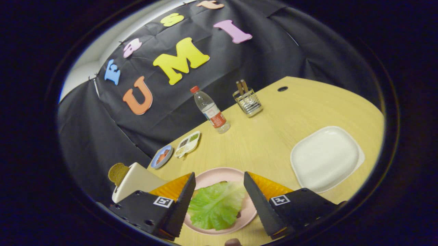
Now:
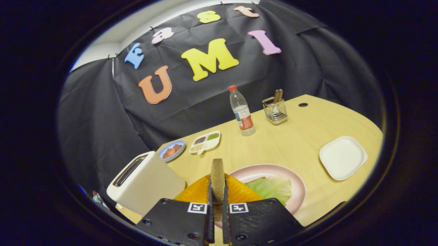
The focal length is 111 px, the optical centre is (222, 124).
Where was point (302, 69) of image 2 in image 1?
[280, 51]
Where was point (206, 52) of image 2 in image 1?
[175, 54]
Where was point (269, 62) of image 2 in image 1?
[241, 50]
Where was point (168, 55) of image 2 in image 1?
[141, 66]
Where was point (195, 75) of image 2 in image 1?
[170, 79]
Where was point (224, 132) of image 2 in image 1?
[204, 132]
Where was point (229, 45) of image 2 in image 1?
[197, 42]
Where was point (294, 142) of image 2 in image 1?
[266, 138]
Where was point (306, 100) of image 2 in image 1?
[286, 84]
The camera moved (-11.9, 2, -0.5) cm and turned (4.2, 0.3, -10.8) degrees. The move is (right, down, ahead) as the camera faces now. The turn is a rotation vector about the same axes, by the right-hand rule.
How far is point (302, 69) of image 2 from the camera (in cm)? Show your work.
Match in image 1: (280, 51)
Lens distortion: too large to triangulate
Depth ≈ 63.2 cm
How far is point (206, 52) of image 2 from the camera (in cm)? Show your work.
Match in image 1: (175, 54)
Lens distortion: too large to triangulate
Depth ≈ 65.0 cm
